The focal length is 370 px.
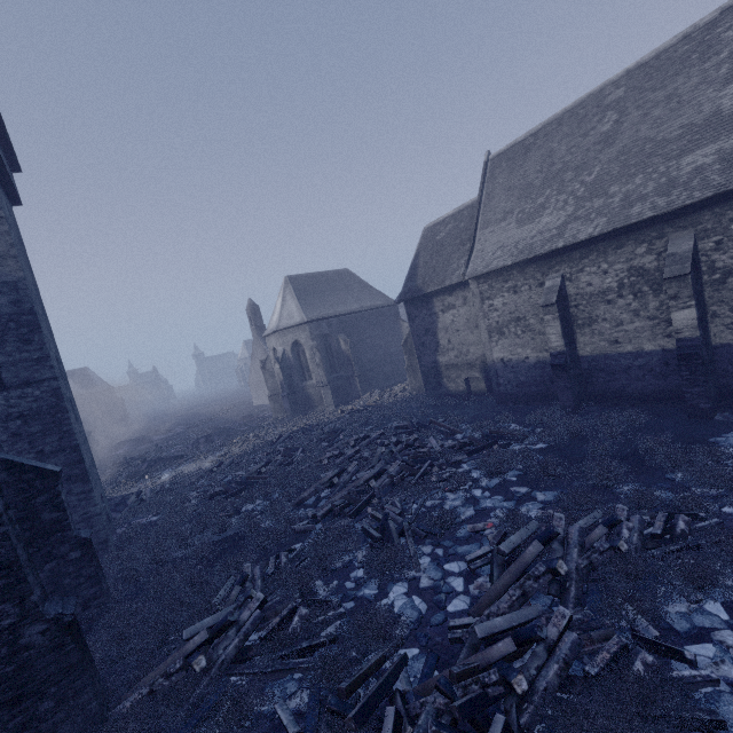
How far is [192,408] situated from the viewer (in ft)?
237

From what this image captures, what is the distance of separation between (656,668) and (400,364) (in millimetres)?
30709

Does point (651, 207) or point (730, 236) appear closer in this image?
point (730, 236)

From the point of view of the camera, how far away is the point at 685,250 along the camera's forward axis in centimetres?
1184

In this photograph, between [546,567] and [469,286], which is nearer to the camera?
[546,567]

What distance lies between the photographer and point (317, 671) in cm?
604

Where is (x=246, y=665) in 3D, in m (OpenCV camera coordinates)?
(-2.14, 5.36, 6.56)

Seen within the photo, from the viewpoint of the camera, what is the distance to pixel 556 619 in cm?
555

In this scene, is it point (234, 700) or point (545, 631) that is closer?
point (545, 631)

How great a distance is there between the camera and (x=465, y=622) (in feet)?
20.7

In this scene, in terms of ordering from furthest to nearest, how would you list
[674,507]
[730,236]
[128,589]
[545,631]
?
[730,236] → [128,589] → [674,507] → [545,631]

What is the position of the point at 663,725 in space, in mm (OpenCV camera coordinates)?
(3313, 4003, 4086)

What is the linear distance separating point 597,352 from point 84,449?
20.3m

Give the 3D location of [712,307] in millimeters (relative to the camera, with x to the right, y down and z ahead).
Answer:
(11351, -1933, 12008)

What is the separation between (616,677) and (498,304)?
51.9 feet

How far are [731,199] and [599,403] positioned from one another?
8103mm

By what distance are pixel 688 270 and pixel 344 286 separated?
2657 centimetres

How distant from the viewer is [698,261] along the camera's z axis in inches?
468

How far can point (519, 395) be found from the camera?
61.2 feet

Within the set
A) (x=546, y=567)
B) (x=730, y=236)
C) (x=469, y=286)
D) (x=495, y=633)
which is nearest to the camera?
(x=495, y=633)

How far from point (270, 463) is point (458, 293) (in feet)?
44.9

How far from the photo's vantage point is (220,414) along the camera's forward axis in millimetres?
48031

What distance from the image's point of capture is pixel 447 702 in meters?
4.91
